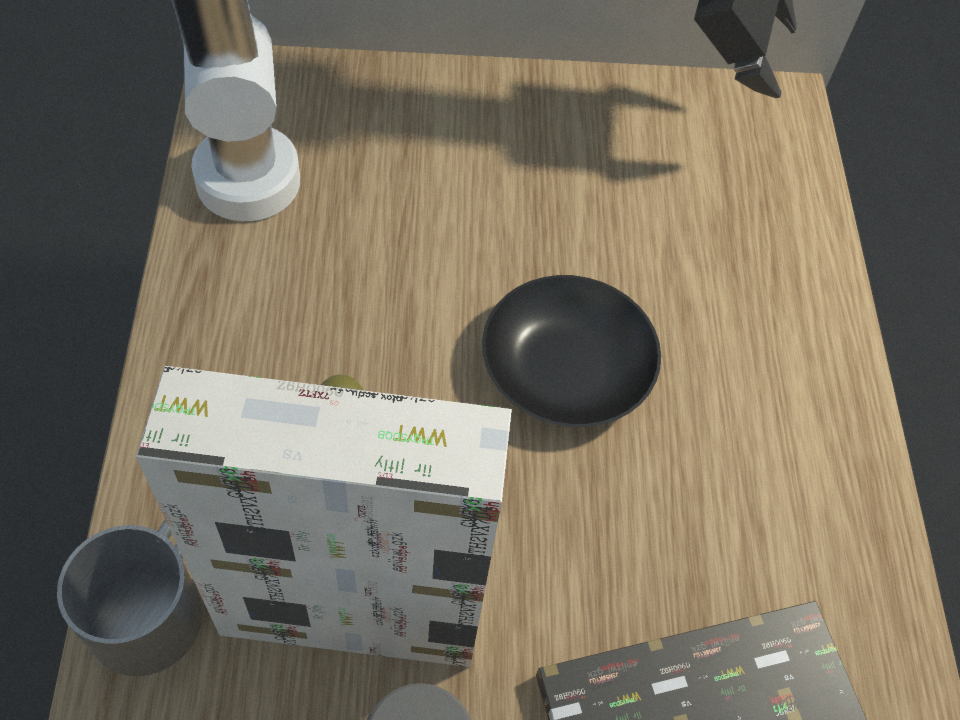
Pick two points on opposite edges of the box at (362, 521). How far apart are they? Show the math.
Actual size ≈ 18.7 cm
Edges: (154, 496), (494, 538)
Apparent size = √((494 - 154)² + (538 - 496)²) = 343 px
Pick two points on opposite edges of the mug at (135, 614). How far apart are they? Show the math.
Actual size ≈ 11.0 cm
Edges: (97, 533), (162, 670)
Apparent size = √((162 - 97)² + (670 - 533)²) = 152 px
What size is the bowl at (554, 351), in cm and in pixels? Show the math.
Actual size ≈ 15.2 cm
Edges: (482, 351), (660, 351)
Apparent size = 660 - 482 = 178 px
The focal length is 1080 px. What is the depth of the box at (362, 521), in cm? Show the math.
Depth = focal length × actual size / apparent size = 1080 × 18.7 / 343 = 58.9 cm
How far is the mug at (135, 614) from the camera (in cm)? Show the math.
Depth = focal length × actual size / apparent size = 1080 × 11.0 / 152 = 78.2 cm
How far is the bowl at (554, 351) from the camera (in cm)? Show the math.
Depth = focal length × actual size / apparent size = 1080 × 15.2 / 178 = 92.2 cm
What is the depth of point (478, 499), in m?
0.544
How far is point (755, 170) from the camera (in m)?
1.072
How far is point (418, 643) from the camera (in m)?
0.758
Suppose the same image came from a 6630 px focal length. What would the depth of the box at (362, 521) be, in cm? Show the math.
Depth = focal length × actual size / apparent size = 6630 × 18.7 / 343 = 361.5 cm
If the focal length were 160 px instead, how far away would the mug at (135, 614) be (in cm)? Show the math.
Depth = focal length × actual size / apparent size = 160 × 11.0 / 152 = 11.6 cm
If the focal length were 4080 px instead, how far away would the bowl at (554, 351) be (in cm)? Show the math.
Depth = focal length × actual size / apparent size = 4080 × 15.2 / 178 = 348.4 cm
